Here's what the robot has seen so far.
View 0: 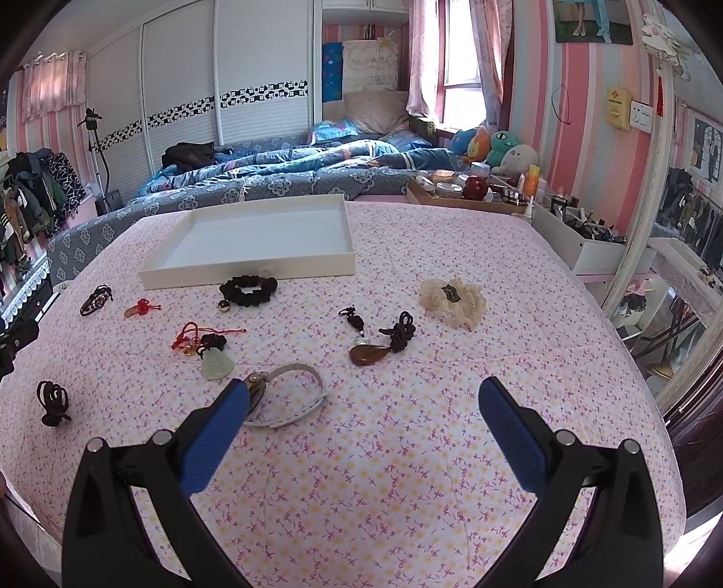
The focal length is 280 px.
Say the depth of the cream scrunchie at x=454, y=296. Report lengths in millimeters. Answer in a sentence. The distance between the lens and the cream scrunchie at x=454, y=296 is 318 millimeters.
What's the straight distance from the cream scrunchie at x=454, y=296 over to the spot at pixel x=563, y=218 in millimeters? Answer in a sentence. The straight-line distance between the cream scrunchie at x=454, y=296 and the spot at pixel x=563, y=218 is 562 millimeters.
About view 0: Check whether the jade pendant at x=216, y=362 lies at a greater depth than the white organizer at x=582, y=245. no
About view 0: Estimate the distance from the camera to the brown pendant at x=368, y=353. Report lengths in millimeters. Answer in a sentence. The picture puts the brown pendant at x=368, y=353 at a depth of 263 millimeters.
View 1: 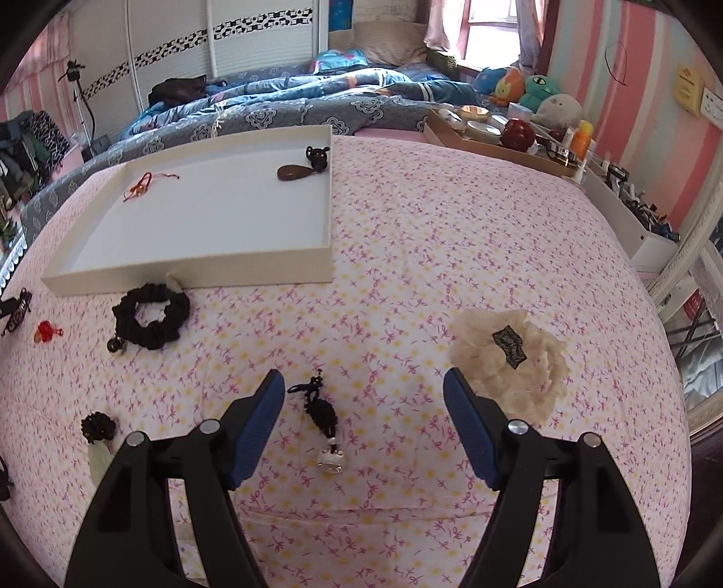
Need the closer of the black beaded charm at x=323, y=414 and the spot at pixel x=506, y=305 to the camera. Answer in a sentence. Between the black beaded charm at x=323, y=414 and the spot at pixel x=506, y=305, the one that comes first in depth is the black beaded charm at x=323, y=414.
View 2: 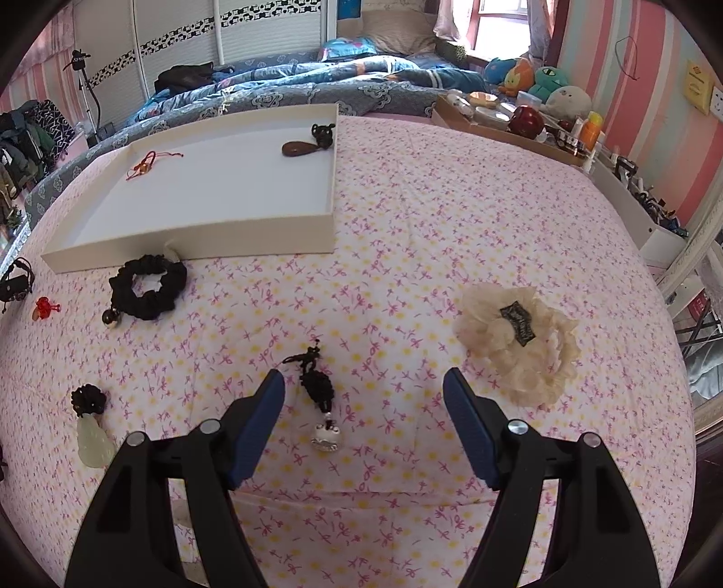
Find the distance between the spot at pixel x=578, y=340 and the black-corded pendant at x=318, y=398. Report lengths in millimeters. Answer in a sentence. Measured in 3D, the distance from the spot at pixel x=578, y=340 to the black-corded pendant at x=318, y=398 is 179 millimeters.
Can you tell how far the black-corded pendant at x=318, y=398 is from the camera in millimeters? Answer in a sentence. The black-corded pendant at x=318, y=398 has a depth from the camera of 128 millimeters.
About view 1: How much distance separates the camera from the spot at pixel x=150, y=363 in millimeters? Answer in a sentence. In camera coordinates, the spot at pixel x=150, y=363 has a depth of 146 millimeters.
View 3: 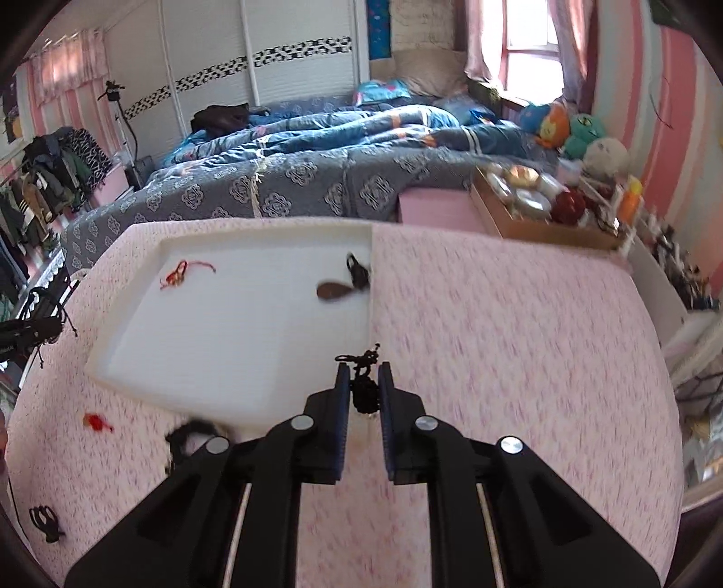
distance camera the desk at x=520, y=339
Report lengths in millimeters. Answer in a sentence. The distance between the lens and the desk at x=520, y=339 is 246 millimeters.
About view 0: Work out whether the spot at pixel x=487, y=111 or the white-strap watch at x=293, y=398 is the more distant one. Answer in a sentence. Between the spot at pixel x=487, y=111 and the white-strap watch at x=293, y=398, the one lying at greater depth is the spot at pixel x=487, y=111.
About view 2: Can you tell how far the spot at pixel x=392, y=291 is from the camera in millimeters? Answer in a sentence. The spot at pixel x=392, y=291 has a depth from the camera of 171 millimeters.
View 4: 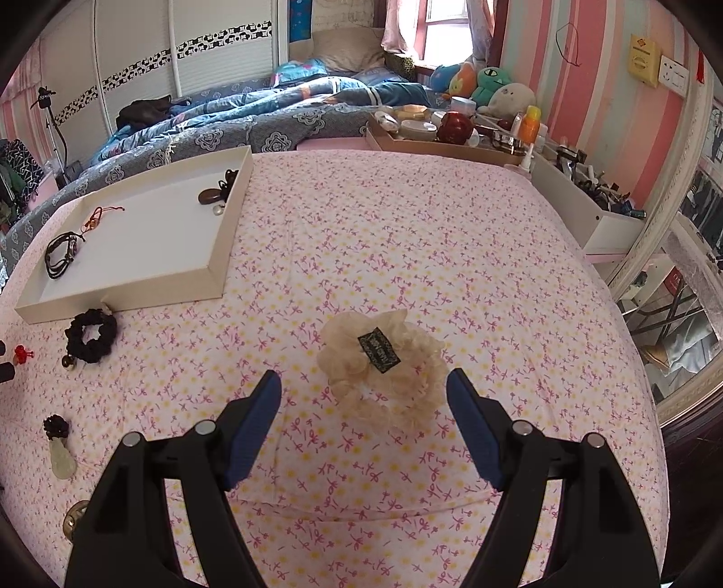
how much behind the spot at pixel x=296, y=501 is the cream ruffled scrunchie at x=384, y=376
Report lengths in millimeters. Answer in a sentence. Along the optical axis, the cream ruffled scrunchie at x=384, y=376 is offset behind the spot at pixel x=296, y=501 by 40 millimeters.
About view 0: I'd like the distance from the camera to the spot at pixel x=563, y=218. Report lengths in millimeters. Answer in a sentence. The spot at pixel x=563, y=218 sits 595 millimeters from the camera.
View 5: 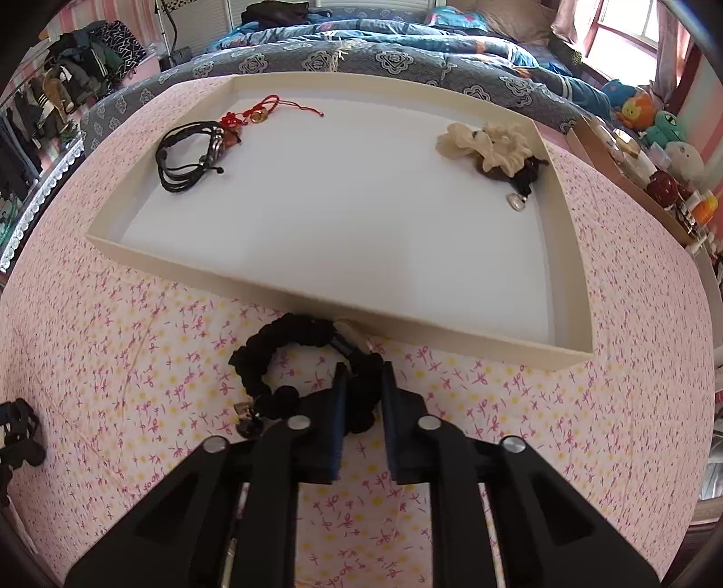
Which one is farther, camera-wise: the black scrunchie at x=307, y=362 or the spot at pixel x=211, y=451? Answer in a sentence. When the black scrunchie at x=307, y=362 and the spot at pixel x=211, y=451 are compared by camera distance, the farther is the black scrunchie at x=307, y=362.
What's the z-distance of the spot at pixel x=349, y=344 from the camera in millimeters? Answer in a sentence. In this image, the depth of the spot at pixel x=349, y=344 is roughly 126 millimeters.
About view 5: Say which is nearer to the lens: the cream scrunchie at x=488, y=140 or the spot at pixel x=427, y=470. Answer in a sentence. Out of the cream scrunchie at x=488, y=140 and the spot at pixel x=427, y=470, closest to the camera is the spot at pixel x=427, y=470.
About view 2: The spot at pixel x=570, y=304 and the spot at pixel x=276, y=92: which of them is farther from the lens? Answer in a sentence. For the spot at pixel x=570, y=304 versus the spot at pixel x=276, y=92, the deeper object is the spot at pixel x=276, y=92.
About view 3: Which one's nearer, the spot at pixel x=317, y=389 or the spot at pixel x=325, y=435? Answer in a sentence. In the comparison between the spot at pixel x=317, y=389 and the spot at pixel x=325, y=435, the closer to the camera is the spot at pixel x=325, y=435.
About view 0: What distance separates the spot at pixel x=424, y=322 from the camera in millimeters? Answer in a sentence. From where the picture was taken, the spot at pixel x=424, y=322 is about 307 millimeters away.
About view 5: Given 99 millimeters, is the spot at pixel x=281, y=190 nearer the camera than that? no
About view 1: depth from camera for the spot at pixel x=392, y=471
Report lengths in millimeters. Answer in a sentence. In camera coordinates, the spot at pixel x=392, y=471 has a depth of 123 millimeters.
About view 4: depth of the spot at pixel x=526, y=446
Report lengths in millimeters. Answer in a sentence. Relative to the camera, the spot at pixel x=526, y=446 sits at a depth of 61 millimeters.
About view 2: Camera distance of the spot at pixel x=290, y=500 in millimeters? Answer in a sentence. The depth of the spot at pixel x=290, y=500 is 101 millimeters.
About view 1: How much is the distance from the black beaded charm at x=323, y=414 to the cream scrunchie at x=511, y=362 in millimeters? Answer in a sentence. The Euclidean distance from the black beaded charm at x=323, y=414 to the cream scrunchie at x=511, y=362 measures 113 millimeters.
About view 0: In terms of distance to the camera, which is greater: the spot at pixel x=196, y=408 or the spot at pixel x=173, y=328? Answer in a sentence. Between the spot at pixel x=196, y=408 and the spot at pixel x=173, y=328, the greater distance from the camera belongs to the spot at pixel x=173, y=328.
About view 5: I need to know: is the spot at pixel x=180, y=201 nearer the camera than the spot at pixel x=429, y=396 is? no
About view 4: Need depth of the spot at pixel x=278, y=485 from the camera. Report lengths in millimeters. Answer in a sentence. From the lens, the spot at pixel x=278, y=485 is about 121 millimeters away.
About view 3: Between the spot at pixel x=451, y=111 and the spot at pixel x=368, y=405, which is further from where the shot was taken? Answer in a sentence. As for the spot at pixel x=368, y=405 and the spot at pixel x=451, y=111, the farther away is the spot at pixel x=451, y=111.
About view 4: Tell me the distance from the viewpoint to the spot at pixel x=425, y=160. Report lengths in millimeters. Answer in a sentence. Judging by eye, the spot at pixel x=425, y=160 is 362 millimeters from the camera.
